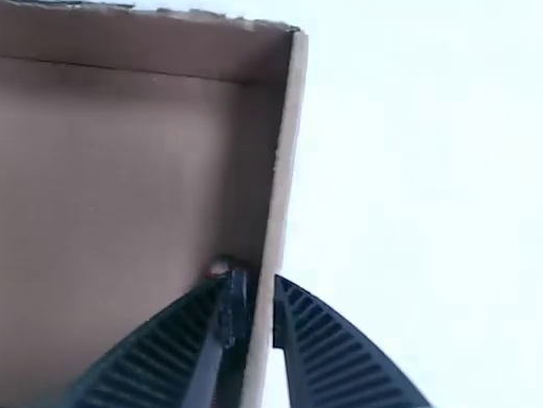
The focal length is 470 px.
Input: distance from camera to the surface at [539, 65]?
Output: 0.190 m
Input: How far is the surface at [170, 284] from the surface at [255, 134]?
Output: 0.070 m
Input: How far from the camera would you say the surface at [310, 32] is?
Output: 0.199 m
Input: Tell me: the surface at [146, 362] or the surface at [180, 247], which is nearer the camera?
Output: the surface at [146, 362]
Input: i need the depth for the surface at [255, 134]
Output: 0.194 m
